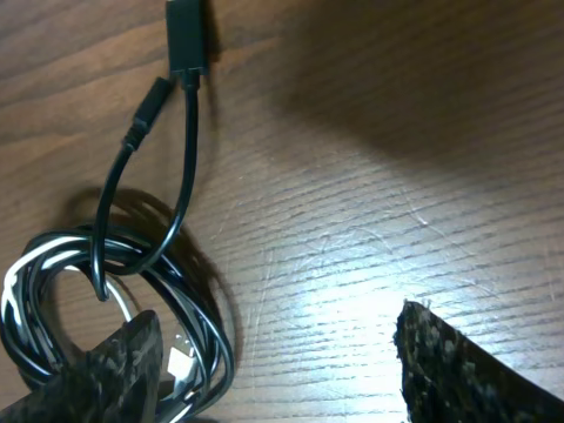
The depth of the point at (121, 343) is 7.5 cm.
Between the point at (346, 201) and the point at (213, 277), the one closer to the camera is the point at (346, 201).
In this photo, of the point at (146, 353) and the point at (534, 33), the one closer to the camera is the point at (146, 353).
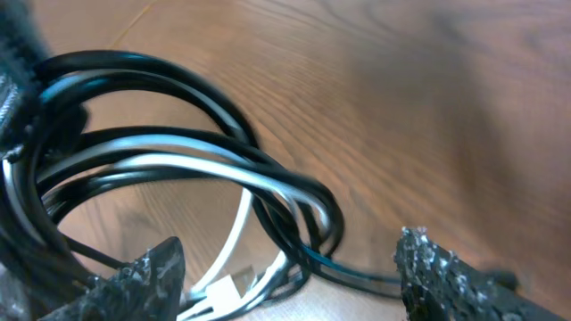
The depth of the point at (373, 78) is 35.5 cm.
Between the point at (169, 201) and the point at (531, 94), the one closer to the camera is the point at (531, 94).
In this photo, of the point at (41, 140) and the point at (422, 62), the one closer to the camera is the point at (41, 140).
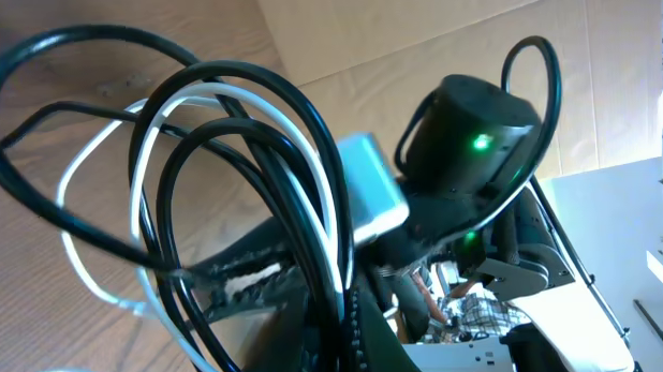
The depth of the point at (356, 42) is 83.0 cm.
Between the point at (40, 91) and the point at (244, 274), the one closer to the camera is the point at (244, 274).
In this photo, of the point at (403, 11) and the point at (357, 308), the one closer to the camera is the point at (357, 308).
